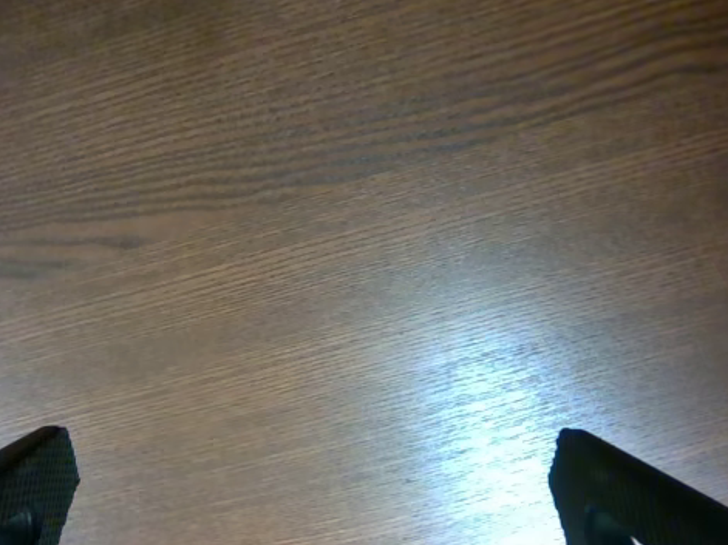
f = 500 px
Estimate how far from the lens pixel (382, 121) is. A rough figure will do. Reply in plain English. Pixel (382, 121) sits 22 centimeters from the camera.
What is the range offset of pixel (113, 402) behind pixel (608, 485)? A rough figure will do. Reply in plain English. Relative to the camera, pixel (113, 402) is deeper than pixel (608, 485) by 16 centimeters.
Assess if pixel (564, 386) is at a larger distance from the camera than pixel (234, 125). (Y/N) Y
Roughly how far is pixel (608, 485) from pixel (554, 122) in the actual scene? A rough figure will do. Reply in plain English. A straight line from pixel (608, 485) to pixel (554, 122) would be 18 centimeters long.
